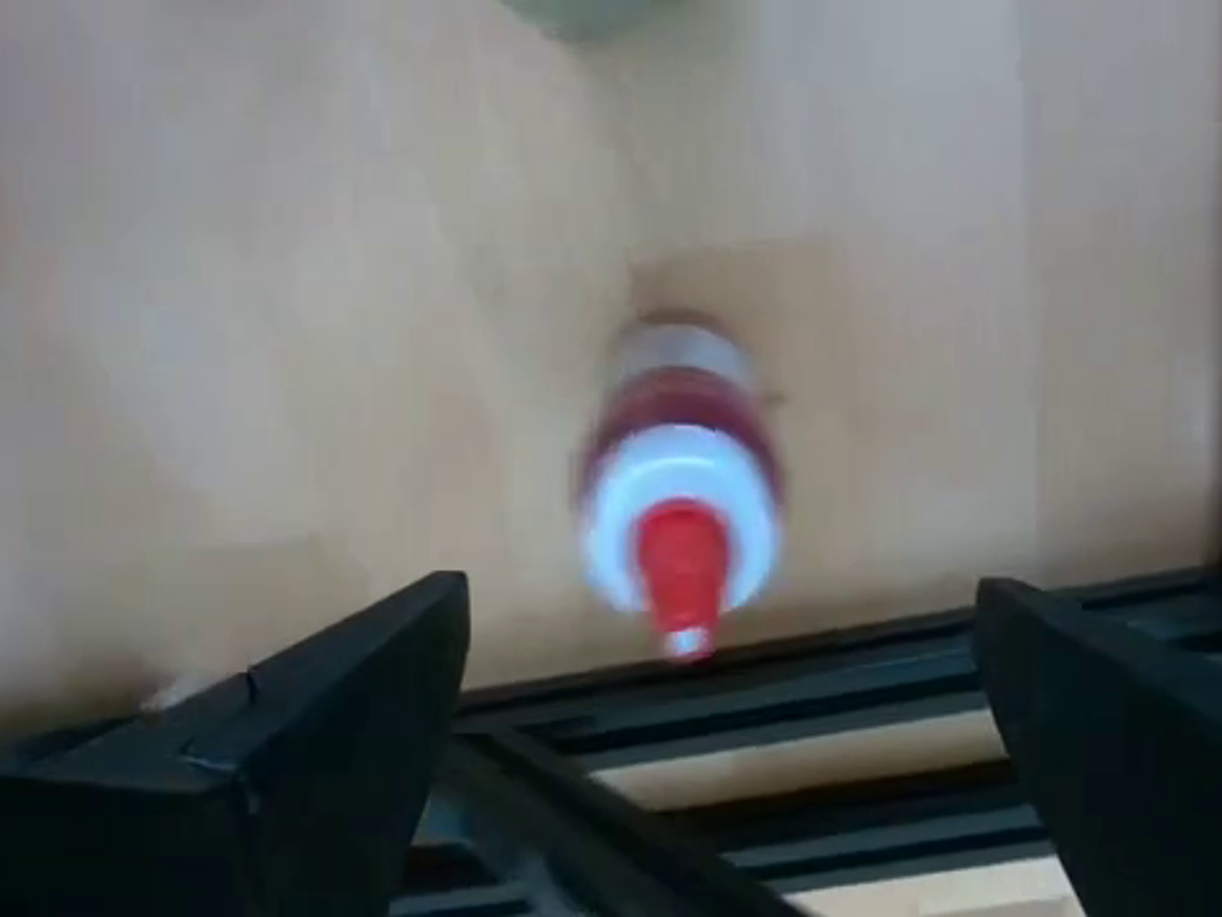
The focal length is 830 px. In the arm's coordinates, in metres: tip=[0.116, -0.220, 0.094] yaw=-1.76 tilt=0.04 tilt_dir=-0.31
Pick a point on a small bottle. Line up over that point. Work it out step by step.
Small bottle: at (681, 469)
Spot straight below the gripper: (717, 610)
Error right in the image ≈ -0.005 m
Error up in the image ≈ 0.015 m
Image right, in the arm's axes = (cos(yaw), sin(yaw)) = (cos(-1.76), sin(-1.76)) = (-0.188, -0.982)
Image up, in the arm's axes = (-sin(yaw), cos(yaw)) = (0.982, -0.188)
Move = error right × image right + error up × image up = -0.005 × (-0.188, -0.982) + 0.015 × (0.982, -0.188) = (0.016, 0.002) m
New position = tip + move = (0.116, -0.220) + (0.016, 0.002) = (0.132, -0.218) m
Length of the move = √(0.016² + 0.002²) = 0.016 m
Lined up to begin with (within 0.02 m)? 0.016 < 0.02, so yes
